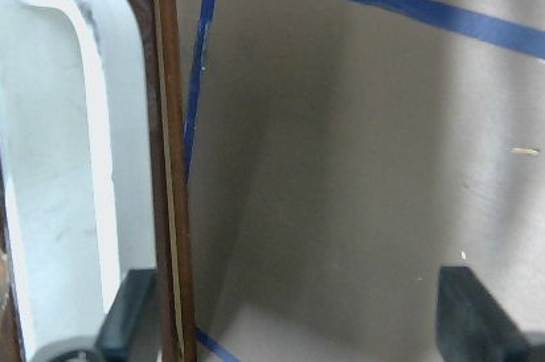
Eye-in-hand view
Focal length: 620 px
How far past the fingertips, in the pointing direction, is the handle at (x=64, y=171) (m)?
0.011 metres along the approach axis.

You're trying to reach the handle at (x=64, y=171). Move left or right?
Easy: left.

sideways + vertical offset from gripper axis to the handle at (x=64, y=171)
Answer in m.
Move 0.062 metres left and 0.029 metres up.

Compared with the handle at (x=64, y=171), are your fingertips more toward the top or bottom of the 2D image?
The fingertips are nearer the bottom of the 2D image than the handle at (x=64, y=171).

